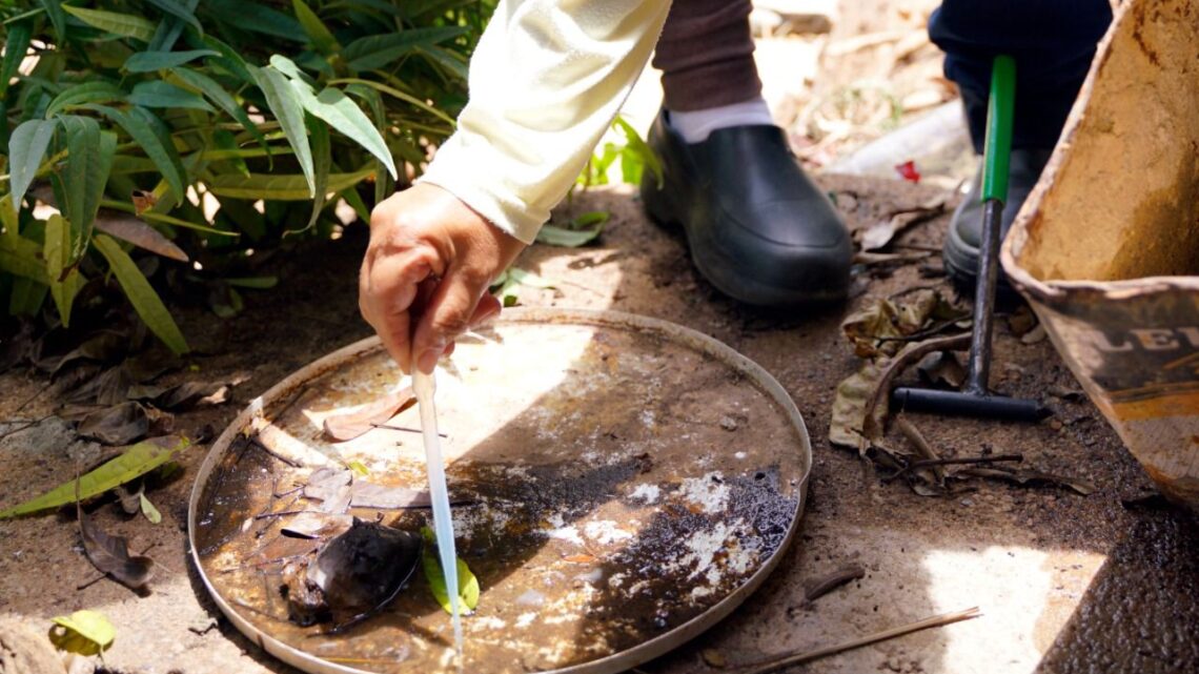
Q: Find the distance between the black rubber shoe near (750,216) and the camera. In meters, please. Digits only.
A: 1.45
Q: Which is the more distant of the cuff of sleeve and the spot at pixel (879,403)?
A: spot at pixel (879,403)
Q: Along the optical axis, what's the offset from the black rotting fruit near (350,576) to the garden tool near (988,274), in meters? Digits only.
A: 0.23
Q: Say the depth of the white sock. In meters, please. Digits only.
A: 1.54
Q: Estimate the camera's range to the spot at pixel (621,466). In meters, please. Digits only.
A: 1.21
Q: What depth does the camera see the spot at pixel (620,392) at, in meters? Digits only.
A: 1.30
